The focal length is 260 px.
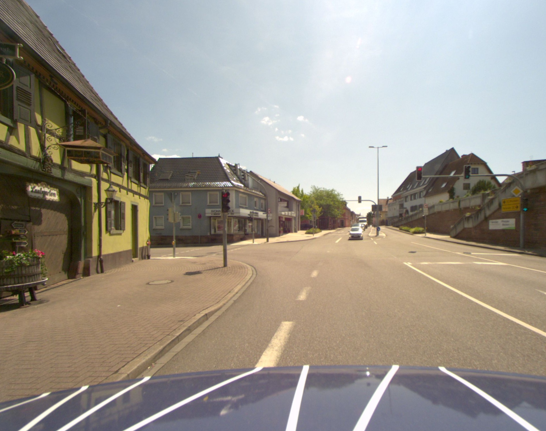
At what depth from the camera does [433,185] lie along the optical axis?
5238 cm

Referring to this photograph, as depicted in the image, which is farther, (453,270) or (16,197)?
(453,270)

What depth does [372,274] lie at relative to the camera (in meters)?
9.17

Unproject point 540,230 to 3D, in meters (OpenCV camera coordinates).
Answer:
(17.15, 0.92, 14.78)

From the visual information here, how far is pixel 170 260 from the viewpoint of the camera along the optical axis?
1726 cm

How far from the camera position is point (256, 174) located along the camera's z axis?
41040 millimetres

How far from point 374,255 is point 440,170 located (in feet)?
162

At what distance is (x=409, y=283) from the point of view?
7.40m

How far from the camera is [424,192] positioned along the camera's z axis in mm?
53398

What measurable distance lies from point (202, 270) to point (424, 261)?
1041 cm

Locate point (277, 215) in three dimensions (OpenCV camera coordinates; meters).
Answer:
(1.06, 0.03, 39.74)

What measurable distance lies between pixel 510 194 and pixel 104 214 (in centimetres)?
2331

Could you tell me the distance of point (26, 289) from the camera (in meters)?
6.38

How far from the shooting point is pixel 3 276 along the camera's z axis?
6.17 m

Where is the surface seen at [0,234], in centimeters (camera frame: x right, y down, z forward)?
(-648, 50, 730)

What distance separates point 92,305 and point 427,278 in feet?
31.1

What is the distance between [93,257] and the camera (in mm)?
10907

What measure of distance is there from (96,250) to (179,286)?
482 centimetres

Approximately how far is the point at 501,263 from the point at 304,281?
10106 millimetres

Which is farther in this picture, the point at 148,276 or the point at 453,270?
the point at 148,276

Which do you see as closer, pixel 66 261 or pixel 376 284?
pixel 376 284

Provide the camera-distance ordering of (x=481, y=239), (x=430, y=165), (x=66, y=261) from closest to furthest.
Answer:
1. (x=66, y=261)
2. (x=481, y=239)
3. (x=430, y=165)

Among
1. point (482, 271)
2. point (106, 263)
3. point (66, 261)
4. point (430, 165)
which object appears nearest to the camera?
point (482, 271)
